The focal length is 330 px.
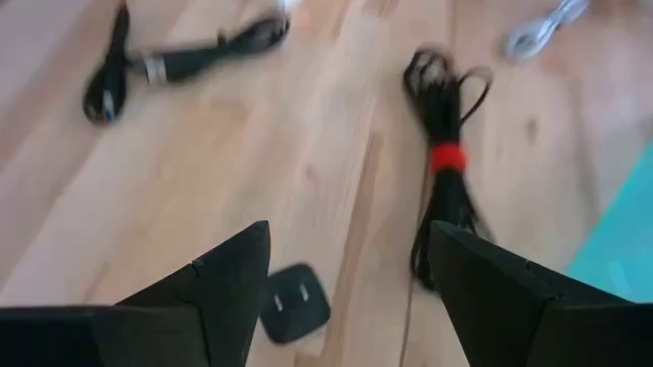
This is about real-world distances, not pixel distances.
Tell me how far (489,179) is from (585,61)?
178 millimetres

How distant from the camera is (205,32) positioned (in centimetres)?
27.8

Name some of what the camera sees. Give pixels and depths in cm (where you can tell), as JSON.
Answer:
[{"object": "cable", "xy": [443, 194]}, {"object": "small black plug adapter", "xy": [295, 303]}, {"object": "bin", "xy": [622, 255], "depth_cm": 22.3}]

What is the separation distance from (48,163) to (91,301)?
99 millimetres

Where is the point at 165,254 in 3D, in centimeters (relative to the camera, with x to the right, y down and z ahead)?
(-9.7, 4.4, 20.1)

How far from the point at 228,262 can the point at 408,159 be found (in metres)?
0.190

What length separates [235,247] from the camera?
0.084m

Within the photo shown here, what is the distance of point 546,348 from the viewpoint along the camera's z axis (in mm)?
60

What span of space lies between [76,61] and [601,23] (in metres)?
0.483

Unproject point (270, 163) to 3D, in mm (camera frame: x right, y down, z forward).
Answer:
(-38, -13, 233)

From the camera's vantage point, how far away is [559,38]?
318 millimetres

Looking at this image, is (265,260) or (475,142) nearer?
(265,260)

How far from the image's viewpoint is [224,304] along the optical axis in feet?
0.224

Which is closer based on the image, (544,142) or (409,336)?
(409,336)

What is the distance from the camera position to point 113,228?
0.671 ft

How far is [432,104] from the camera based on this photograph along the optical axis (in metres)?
0.251

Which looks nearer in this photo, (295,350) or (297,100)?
(295,350)

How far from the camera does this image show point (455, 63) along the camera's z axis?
290 millimetres
